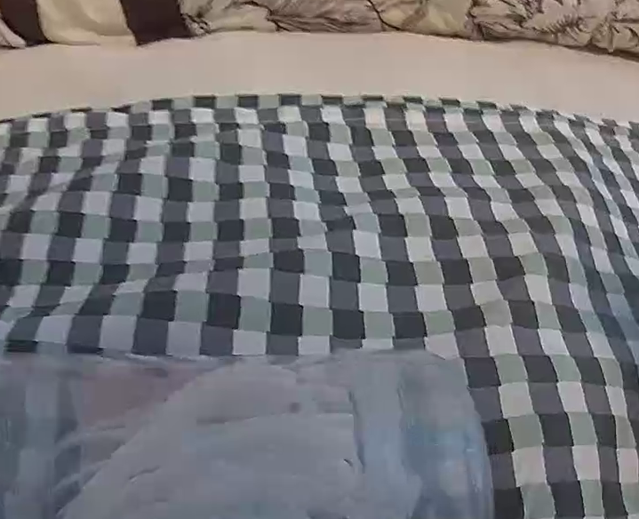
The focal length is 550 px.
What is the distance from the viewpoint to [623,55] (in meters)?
0.346

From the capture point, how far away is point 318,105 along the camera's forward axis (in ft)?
0.776

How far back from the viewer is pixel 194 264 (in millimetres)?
169

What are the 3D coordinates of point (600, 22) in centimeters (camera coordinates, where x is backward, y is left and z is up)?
(-31.9, -20.1, 16.7)

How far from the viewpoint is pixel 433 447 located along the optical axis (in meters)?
0.082

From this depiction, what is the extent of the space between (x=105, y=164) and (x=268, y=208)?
0.224 feet

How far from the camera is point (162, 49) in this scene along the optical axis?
29.5 centimetres

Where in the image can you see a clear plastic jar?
(203, 517)

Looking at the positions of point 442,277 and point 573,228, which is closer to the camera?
point 442,277

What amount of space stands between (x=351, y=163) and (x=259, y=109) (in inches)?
2.00

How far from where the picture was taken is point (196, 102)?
0.232 metres

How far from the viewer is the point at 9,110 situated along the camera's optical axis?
24.7 centimetres

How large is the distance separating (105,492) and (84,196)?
140 millimetres

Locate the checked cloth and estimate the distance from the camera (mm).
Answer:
(225, 231), 180 mm

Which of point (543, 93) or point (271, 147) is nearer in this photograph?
point (271, 147)

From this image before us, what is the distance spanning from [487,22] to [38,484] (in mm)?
349

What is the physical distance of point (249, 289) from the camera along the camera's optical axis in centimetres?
16.3

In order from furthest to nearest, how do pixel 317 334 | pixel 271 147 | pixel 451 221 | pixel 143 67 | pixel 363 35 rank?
pixel 363 35 → pixel 143 67 → pixel 271 147 → pixel 451 221 → pixel 317 334

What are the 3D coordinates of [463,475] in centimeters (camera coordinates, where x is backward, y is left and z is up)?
(-8.0, -2.4, -3.3)
